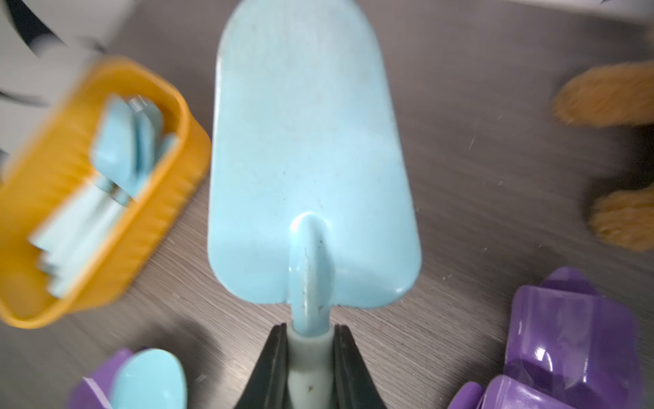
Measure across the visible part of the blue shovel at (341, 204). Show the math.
Real size ≈ 7.3 cm
Edges: (209, 204), (413, 204)
Size in pixels = 413 − 209 = 204 px
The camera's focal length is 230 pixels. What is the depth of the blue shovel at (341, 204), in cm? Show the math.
Depth = focal length × real size / size in pixels = 230 × 7.3 / 204 = 8.2 cm
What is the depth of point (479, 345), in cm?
19.2
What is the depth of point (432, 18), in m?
0.28
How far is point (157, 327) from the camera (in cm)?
24.2
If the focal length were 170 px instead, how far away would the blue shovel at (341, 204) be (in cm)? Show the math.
Depth = focal length × real size / size in pixels = 170 × 7.3 / 204 = 6.1 cm
